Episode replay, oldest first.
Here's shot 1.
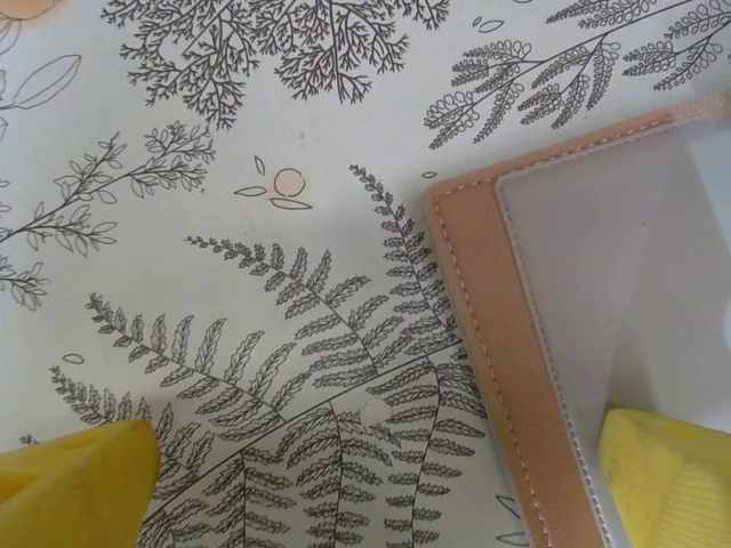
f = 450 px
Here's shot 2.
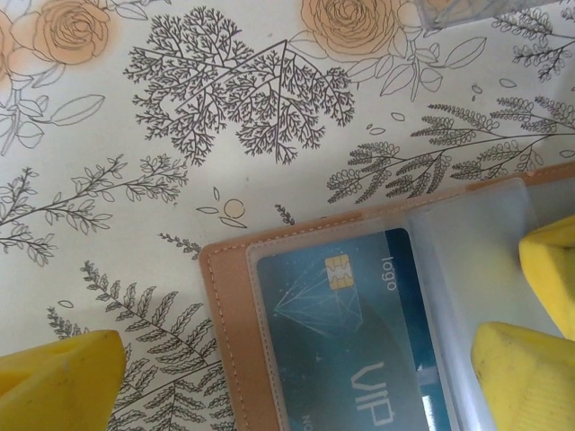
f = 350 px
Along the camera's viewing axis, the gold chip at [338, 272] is 12 cm out.
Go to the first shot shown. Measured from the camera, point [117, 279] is 11 cm away.
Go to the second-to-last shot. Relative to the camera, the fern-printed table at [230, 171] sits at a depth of 11 cm.
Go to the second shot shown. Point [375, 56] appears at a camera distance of 14 cm.
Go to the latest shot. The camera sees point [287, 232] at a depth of 13 cm.
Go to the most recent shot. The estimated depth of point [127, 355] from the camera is 12 cm.
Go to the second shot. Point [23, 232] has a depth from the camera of 12 cm.
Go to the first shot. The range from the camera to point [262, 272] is 11 cm.
